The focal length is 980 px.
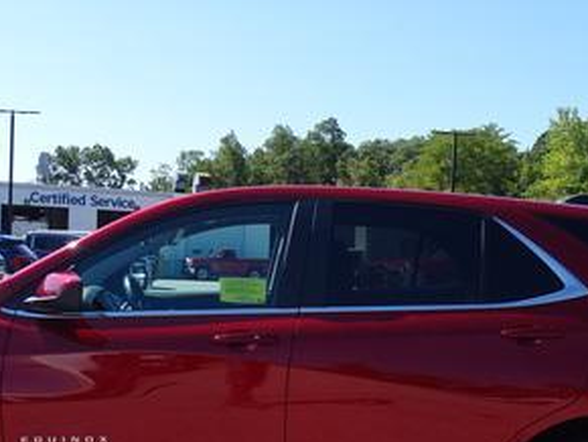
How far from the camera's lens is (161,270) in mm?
4200

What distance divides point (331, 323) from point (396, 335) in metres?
0.27

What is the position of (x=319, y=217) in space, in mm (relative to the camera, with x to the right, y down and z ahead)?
(108, -10, 4246)

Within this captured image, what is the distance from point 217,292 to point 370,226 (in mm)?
714

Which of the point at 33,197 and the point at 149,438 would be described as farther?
the point at 33,197

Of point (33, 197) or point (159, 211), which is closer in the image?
point (159, 211)

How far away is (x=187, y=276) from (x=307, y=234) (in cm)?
54

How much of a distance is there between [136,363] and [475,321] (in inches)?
55.6

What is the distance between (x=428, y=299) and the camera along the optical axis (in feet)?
13.6

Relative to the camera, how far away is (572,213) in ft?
14.4

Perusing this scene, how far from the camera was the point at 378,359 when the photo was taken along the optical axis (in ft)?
13.1

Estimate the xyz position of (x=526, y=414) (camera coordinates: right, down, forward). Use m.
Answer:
(0.96, 0.80, 4.01)

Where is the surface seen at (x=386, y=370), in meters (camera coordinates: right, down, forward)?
(0.38, 0.61, 3.98)

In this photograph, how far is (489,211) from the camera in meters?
4.33

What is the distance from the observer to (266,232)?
4.25 m

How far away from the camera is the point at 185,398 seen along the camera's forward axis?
3.94 meters

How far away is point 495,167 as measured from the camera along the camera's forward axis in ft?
232

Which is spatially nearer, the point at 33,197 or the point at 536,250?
the point at 536,250

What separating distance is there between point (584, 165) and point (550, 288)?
79.3 m

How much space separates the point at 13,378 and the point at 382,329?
60.2 inches

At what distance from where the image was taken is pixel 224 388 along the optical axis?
3942mm
